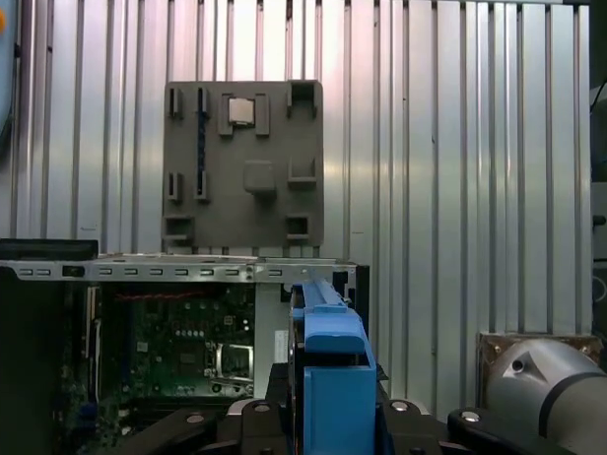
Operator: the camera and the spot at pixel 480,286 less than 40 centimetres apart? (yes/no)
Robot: No.
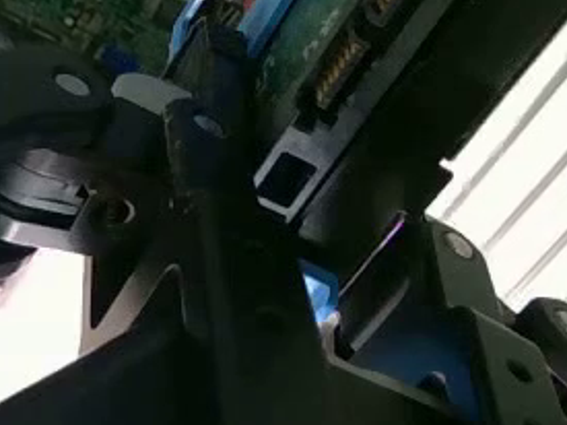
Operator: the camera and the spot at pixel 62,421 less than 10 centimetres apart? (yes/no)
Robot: Yes.
